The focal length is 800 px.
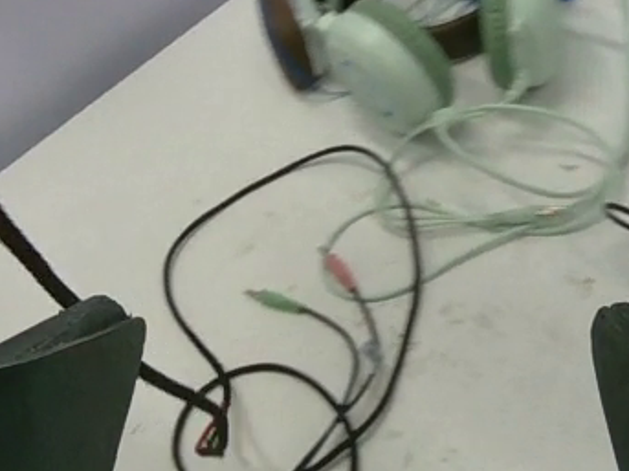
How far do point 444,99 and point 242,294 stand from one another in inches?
7.53

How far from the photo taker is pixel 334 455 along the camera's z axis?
0.436 m

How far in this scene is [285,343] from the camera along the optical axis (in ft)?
1.661

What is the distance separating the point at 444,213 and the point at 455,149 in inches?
2.13

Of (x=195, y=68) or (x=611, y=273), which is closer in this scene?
(x=611, y=273)

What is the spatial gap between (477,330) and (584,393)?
7.4 centimetres

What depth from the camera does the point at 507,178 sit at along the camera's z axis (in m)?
0.524

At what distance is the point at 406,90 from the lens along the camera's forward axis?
52.5 cm

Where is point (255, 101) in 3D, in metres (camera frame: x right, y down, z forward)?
(-0.049, -0.115, 0.689)

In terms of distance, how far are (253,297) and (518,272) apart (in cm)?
17.8

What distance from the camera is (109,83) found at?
831 millimetres

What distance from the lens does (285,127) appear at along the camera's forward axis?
651mm

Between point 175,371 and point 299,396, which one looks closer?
point 299,396

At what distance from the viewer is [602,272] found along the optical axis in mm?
450

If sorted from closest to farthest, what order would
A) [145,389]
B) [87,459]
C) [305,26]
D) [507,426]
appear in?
1. [87,459]
2. [507,426]
3. [145,389]
4. [305,26]

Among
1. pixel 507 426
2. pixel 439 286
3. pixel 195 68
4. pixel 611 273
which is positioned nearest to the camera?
pixel 507 426

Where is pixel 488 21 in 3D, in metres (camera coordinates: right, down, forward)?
(0.115, -0.141, 0.514)

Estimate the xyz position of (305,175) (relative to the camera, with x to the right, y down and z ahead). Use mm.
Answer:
(-6, -46, 605)

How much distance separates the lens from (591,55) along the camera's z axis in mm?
571

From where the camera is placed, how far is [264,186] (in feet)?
2.013

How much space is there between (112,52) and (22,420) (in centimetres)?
76.0

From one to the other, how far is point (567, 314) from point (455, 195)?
0.125 m

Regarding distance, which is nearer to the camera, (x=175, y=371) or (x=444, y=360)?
(x=444, y=360)
